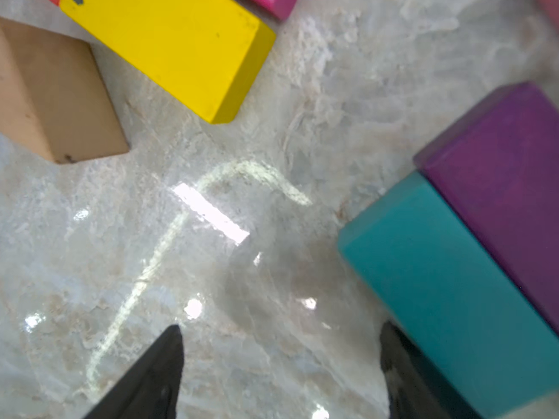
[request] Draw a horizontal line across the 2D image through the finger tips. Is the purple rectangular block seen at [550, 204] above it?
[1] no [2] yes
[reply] 2
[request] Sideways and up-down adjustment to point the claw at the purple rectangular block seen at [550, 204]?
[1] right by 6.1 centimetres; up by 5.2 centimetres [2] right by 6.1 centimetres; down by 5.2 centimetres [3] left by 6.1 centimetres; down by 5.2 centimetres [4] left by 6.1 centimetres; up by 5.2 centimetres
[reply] 1
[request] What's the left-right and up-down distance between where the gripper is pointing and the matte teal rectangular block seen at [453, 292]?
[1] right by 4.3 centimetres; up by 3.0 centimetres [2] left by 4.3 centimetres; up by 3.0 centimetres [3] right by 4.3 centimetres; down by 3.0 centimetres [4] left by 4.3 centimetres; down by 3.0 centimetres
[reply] 1
